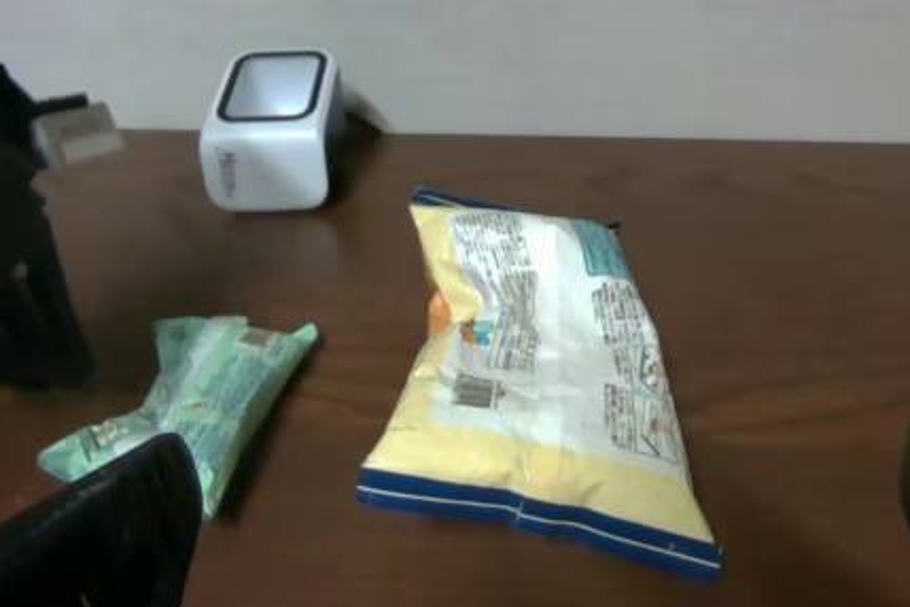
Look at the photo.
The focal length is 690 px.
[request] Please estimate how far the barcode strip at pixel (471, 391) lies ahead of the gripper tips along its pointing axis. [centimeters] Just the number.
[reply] 14.4
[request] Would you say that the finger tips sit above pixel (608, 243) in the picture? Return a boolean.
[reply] false
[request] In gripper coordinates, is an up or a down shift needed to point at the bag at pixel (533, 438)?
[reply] down
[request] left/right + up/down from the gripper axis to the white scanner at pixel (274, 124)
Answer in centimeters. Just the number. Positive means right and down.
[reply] [-18.4, 5.6]
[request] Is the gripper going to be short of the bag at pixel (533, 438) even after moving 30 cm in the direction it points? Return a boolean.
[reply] false
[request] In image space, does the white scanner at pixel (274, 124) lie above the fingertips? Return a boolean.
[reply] true
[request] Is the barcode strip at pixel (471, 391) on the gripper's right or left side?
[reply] left
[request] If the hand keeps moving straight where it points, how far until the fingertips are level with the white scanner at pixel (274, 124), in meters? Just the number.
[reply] 0.395
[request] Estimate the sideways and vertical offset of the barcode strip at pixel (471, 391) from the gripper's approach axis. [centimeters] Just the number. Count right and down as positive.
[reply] [-2.5, 9.3]
